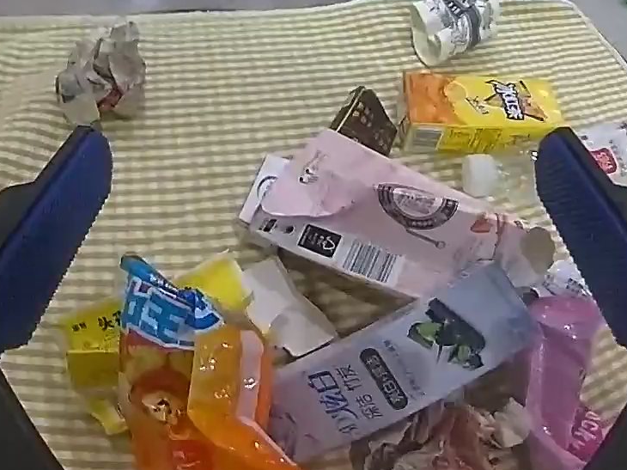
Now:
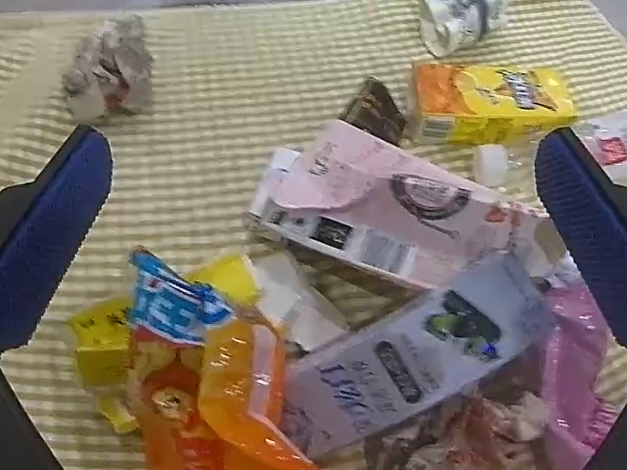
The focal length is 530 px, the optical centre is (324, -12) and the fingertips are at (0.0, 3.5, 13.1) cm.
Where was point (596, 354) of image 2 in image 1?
[580, 363]
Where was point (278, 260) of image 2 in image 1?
[267, 267]
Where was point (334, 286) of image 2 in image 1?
[323, 293]
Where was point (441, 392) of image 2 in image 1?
[425, 398]
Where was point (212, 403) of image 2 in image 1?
[200, 406]
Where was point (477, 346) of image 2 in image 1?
[461, 354]
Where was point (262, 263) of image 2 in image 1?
[251, 269]
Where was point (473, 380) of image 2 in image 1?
[458, 387]
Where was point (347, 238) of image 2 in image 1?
[335, 246]
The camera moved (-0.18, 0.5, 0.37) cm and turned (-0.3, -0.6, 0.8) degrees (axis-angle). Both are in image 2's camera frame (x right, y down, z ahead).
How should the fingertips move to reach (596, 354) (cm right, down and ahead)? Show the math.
Match in image 1: (580, 363)
Lens distortion: too large to triangulate
Estimated depth ~ 20.7 cm
Right of the camera ~ 14.8 cm
Down from the camera ~ 19.8 cm
Offset = (right, down, depth) - fingertips = (14.8, 19.8, 20.7) - (0.0, 3.5, 13.1) = (14.8, 16.3, 7.6) cm
Is that point where the fingertips would close? no
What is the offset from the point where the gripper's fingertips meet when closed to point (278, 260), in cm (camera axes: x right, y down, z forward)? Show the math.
Match in image 1: (267, 267)
Lens distortion: too large to triangulate
Estimated depth ~ 31.3 cm
Right of the camera ~ -3.0 cm
Down from the camera ~ 17.8 cm
Offset = (right, down, depth) - fingertips = (-3.0, 17.8, 31.3) - (0.0, 3.5, 13.1) = (-3.0, 14.3, 18.2) cm
Is that point where the fingertips would close? no
